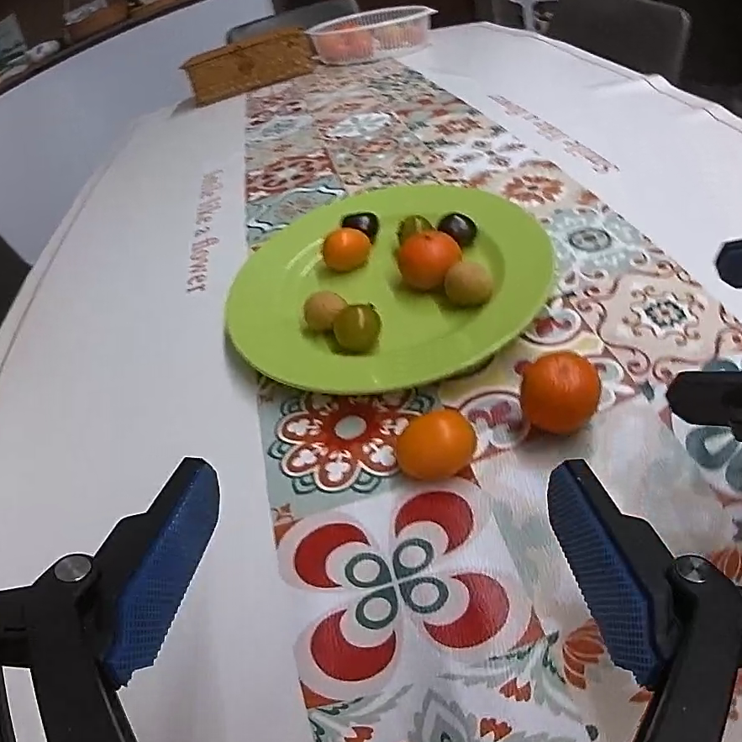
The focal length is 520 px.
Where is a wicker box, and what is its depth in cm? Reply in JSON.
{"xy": [279, 55], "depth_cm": 90.8}
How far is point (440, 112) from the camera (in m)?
0.611
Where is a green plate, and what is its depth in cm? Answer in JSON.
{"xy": [428, 339], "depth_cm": 30.2}
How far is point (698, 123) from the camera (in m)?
0.486
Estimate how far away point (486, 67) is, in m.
0.748
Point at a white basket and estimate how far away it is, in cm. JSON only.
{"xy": [381, 33], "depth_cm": 90.1}
